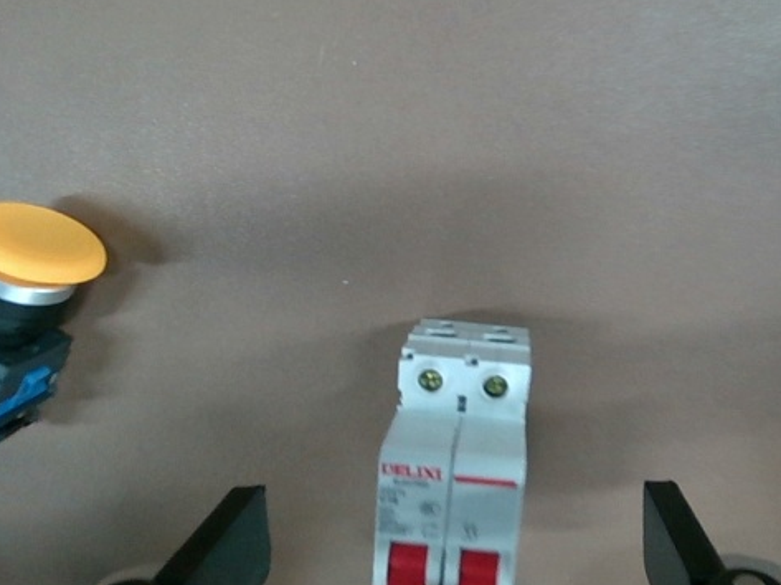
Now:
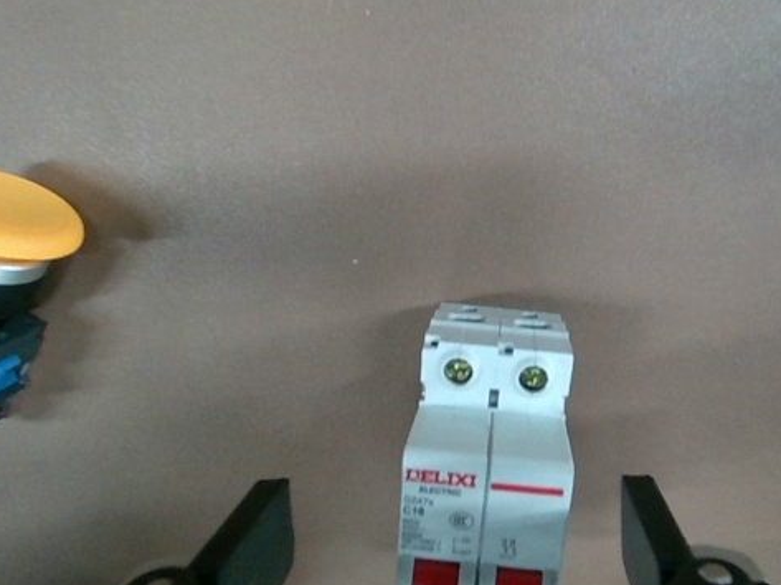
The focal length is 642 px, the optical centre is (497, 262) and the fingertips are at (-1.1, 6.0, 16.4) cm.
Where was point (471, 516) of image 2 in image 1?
[438, 505]
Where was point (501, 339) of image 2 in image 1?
[468, 352]
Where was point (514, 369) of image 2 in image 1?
[479, 378]
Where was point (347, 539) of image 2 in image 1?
[336, 522]
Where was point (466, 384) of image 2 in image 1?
[437, 391]
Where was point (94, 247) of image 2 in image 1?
[115, 270]
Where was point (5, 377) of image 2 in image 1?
[37, 386]
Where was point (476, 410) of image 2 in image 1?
[445, 414]
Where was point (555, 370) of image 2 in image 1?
[514, 379]
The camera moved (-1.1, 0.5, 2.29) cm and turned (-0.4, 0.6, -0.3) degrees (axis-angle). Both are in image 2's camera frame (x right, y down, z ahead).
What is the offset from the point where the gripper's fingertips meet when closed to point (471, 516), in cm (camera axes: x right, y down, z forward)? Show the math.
Same point in image 1: (438, 505)
Lens distortion: small
Without the rotation = (438, 505) rotated by (0.4, -0.6, 0.3) degrees = (430, 500)
Disparity in x = 430 - 471 = -41 px
Pixels from centre = 430 - 497 = -67 px
Depth = (focal length * move right - pixels from centre * move ahead) / disparity = (642 * (-1.1) - (-67) * 2.29) / (-41) = (-706.2 - (-153.43)) / (-41) = -552.77 / (-41) = 13.5 cm
Right of the camera = (x - centre x) * depth / focal length = (471 - 497) * 13.5 / 642 = -0.5 cm
Down from the camera = (y - centre y) * depth / focal length = (516 - 262) * 13.5 / 642 = 5.3 cm
Offset = (right, down, depth) - fingertips = (-0.5, 5.3, 13.5) - (-1.1, 6.0, 16.4) = (0.6, -0.7, -2.9) cm
Would the fingertips close on that exact spot? maybe
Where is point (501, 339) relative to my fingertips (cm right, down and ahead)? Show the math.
Same point in image 1: (468, 352)
Lens distortion: small
Without the rotation = (468, 352) rotated by (0.4, -0.6, 0.3) degrees = (461, 347)
Disparity in x = 461 - 501 = -40 px
Pixels from centre = 461 - 497 = -36 px
Depth = (focal length * move right - pixels from centre * move ahead) / disparity = (642 * (-1.1) - (-36) * 2.29) / (-40) = (-706.2 - (-82.44)) / (-40) = -623.76 / (-40) = 15.6 cm
Right of the camera = (x - centre x) * depth / focal length = (501 - 497) * 15.6 / 642 = 0.1 cm
Down from the camera = (y - centre y) * depth / focal length = (339 - 262) * 15.6 / 642 = 1.9 cm
Offset = (right, down, depth) - fingertips = (0.1, 1.9, 15.6) - (-1.1, 6.0, 16.4) = (1.2, -4.1, -0.8) cm
Would the fingertips close on that exact spot? no
